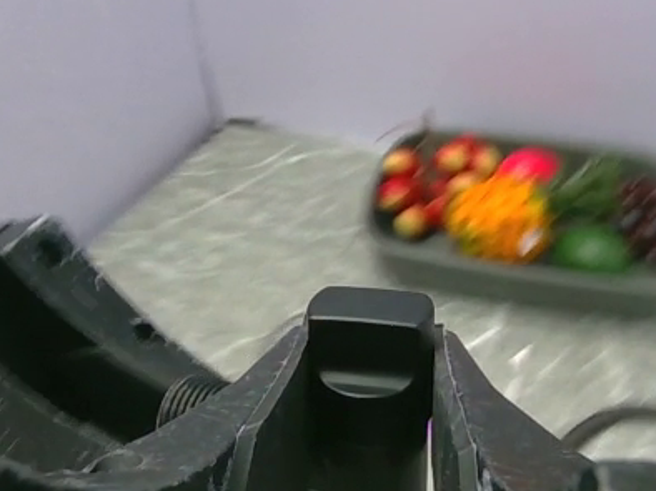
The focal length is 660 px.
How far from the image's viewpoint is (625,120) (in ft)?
2.489

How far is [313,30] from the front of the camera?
0.870 m

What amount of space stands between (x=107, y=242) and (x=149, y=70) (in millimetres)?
237

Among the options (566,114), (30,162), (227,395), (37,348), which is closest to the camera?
(227,395)

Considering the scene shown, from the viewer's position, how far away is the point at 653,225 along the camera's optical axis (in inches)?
27.01

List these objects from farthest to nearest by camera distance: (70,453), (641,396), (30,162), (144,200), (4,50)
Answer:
(144,200) → (30,162) → (4,50) → (641,396) → (70,453)

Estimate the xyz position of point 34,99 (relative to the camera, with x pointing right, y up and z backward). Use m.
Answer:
(-0.309, 0.155, -0.727)

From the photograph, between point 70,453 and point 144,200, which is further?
point 144,200

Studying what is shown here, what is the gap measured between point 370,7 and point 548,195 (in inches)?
13.34

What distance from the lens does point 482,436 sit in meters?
0.082

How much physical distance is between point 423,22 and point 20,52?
44.5 cm

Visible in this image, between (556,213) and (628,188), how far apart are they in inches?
5.15

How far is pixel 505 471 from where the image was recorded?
69mm

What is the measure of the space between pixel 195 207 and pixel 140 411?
67.4cm

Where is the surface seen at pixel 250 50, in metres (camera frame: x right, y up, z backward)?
(-0.106, 0.271, -0.932)

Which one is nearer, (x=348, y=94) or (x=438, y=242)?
(x=438, y=242)

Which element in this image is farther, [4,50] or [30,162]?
[30,162]

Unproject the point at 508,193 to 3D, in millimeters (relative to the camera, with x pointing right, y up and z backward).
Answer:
(183, 52, -648)

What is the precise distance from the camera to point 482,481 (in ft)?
0.217

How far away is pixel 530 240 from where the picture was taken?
2.109ft

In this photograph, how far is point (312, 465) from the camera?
0.137 m

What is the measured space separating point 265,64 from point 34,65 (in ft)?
1.035

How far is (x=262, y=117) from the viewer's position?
99.7 cm
